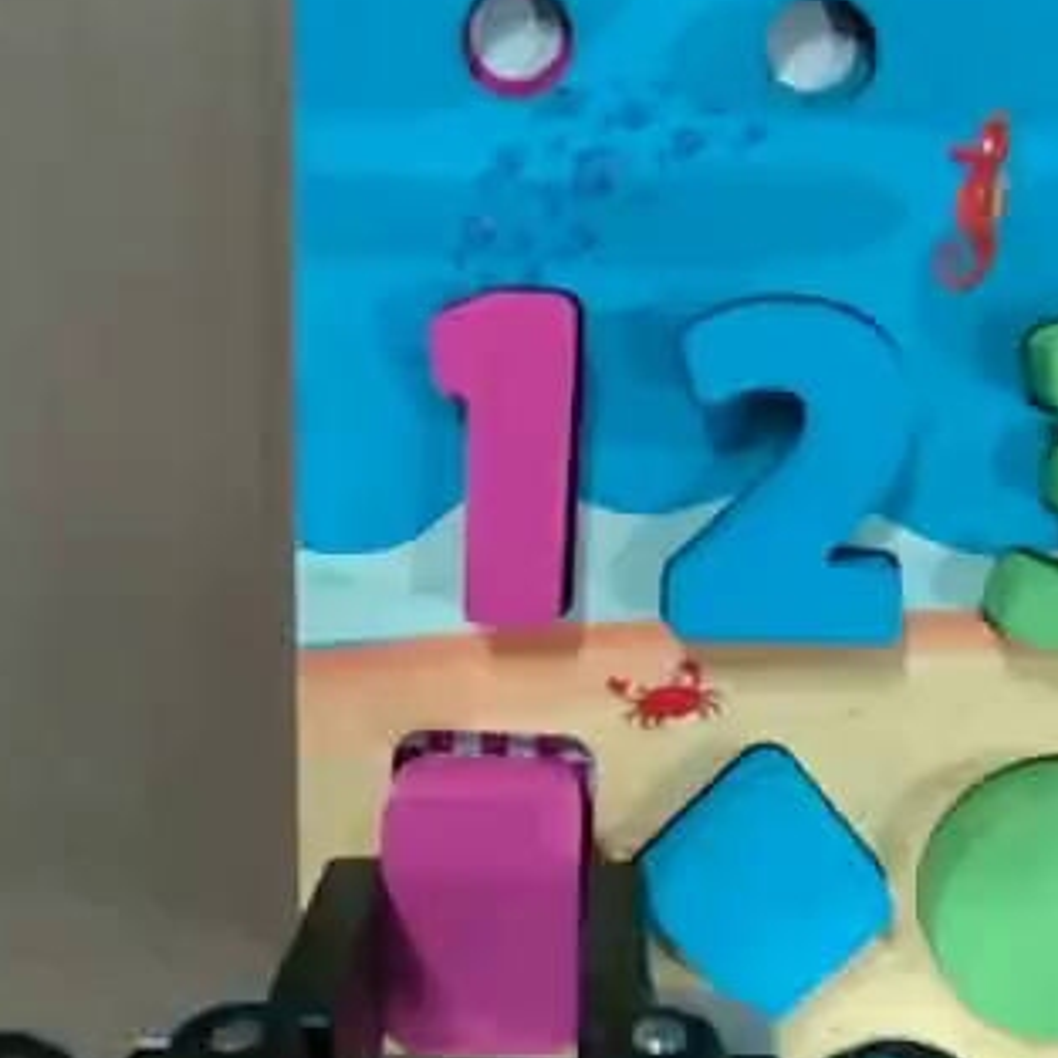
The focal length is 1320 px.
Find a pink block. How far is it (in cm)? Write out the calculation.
Location: (478, 839)
Edge pixels: (483, 762), (483, 1052)
Size in the image = 1052 − 762 = 290 px
Real size ≈ 3.4 cm
Distance from the camera = focal length × real size ÷ size in the image = 1320 × 3.4 ÷ 290 = 15.5 cm
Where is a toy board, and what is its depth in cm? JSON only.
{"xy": [968, 184], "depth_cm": 14.1}
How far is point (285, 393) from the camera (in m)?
0.154
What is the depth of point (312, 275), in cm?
14.4
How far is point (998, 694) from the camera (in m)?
0.153
